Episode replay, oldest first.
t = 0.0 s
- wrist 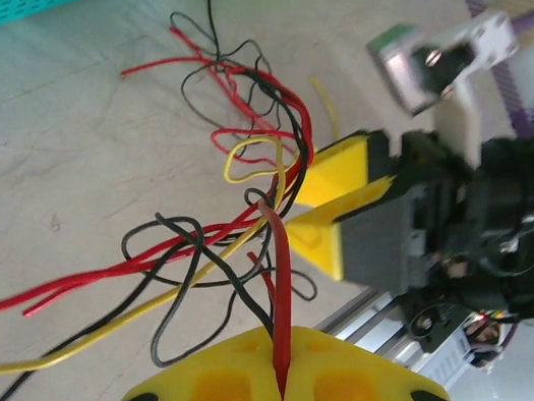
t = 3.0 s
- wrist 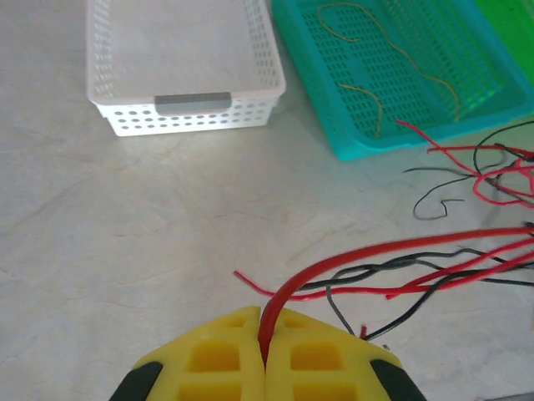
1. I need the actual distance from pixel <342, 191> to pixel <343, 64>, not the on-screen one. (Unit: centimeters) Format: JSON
{"answer_cm": 21.1}
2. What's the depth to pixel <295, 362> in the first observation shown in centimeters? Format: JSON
{"answer_cm": 7.3}
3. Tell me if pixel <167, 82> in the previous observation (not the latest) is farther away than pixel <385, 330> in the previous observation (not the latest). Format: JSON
{"answer": false}
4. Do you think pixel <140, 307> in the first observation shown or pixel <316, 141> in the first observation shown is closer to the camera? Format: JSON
{"answer": "pixel <140, 307> in the first observation shown"}
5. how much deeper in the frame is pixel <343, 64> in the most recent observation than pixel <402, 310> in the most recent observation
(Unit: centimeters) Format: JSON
{"answer_cm": 11.7}
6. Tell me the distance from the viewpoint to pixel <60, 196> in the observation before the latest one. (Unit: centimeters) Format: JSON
{"answer_cm": 27.1}
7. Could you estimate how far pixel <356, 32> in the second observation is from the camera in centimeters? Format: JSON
{"answer_cm": 52.7}
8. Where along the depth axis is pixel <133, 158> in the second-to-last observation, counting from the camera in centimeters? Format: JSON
{"answer_cm": 29.9}
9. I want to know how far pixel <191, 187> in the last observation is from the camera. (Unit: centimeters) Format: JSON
{"answer_cm": 39.6}
